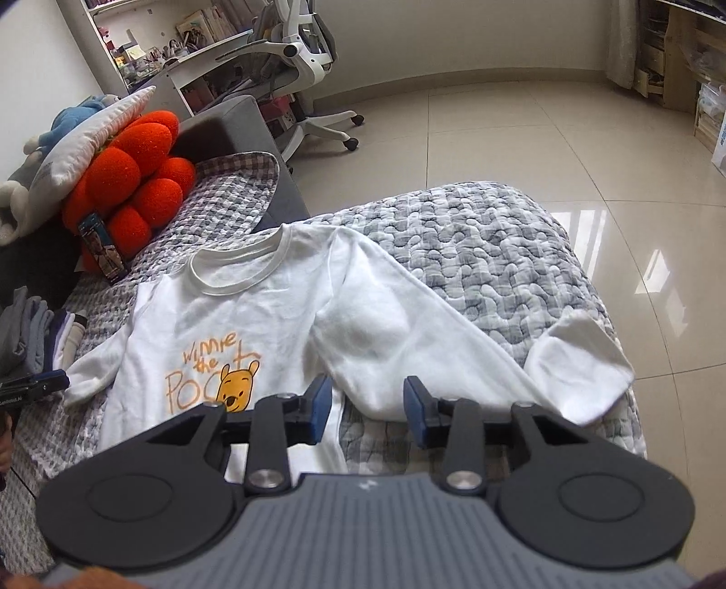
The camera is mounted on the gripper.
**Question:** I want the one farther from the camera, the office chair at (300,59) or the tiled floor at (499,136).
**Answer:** Farther: the tiled floor

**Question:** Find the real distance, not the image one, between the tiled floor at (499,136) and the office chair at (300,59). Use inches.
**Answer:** Somewhere around 34.2 in.

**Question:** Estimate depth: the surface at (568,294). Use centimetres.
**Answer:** Roughly 26.7 cm from the viewpoint.

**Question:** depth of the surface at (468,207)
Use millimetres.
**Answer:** The camera is 370 mm from the surface at (468,207).

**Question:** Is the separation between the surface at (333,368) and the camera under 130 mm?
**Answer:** No.

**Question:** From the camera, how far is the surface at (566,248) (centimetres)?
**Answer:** That's 31.3 cm.

